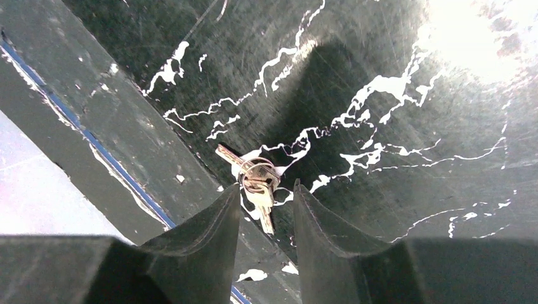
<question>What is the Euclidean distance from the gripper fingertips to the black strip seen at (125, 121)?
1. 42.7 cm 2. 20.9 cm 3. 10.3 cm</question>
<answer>3.</answer>
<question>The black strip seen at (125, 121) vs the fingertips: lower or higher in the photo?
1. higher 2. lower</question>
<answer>1.</answer>
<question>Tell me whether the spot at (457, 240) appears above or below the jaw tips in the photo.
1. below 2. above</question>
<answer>1.</answer>
